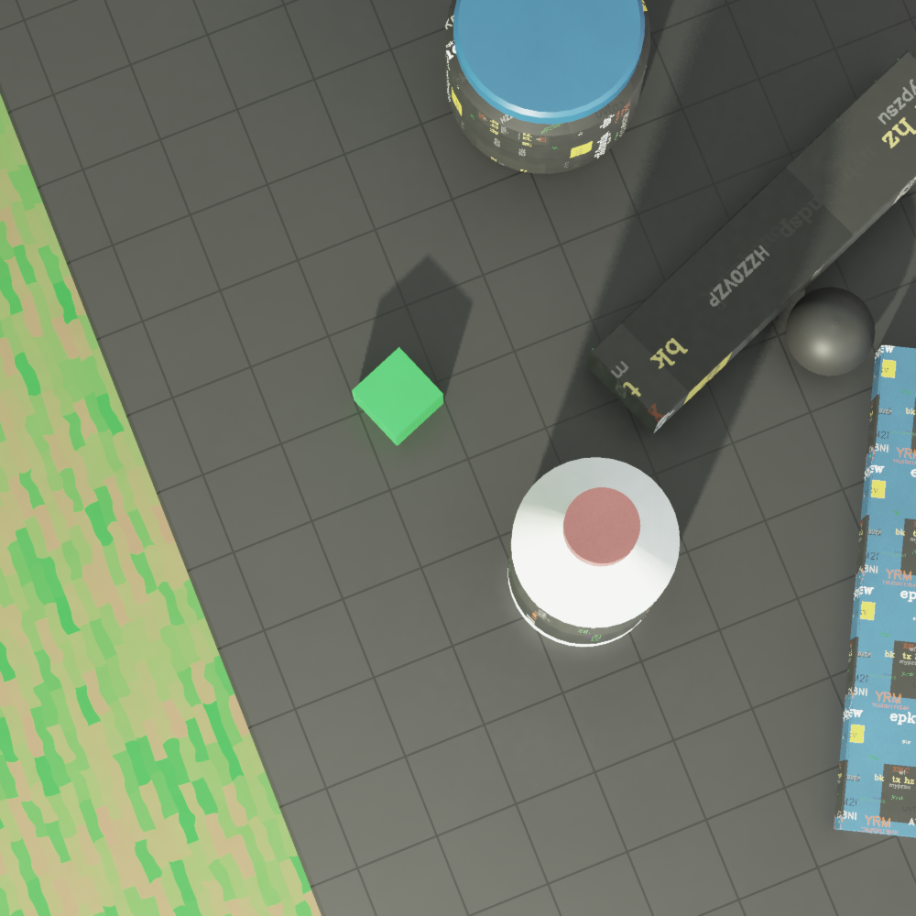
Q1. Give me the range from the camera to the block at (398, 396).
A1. approximately 1.35 m

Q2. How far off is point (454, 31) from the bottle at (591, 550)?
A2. approximately 0.26 m

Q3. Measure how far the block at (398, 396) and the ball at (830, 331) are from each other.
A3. approximately 0.19 m

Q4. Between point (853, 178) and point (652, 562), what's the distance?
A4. approximately 0.23 m

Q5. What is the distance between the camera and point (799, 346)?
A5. approximately 1.35 m

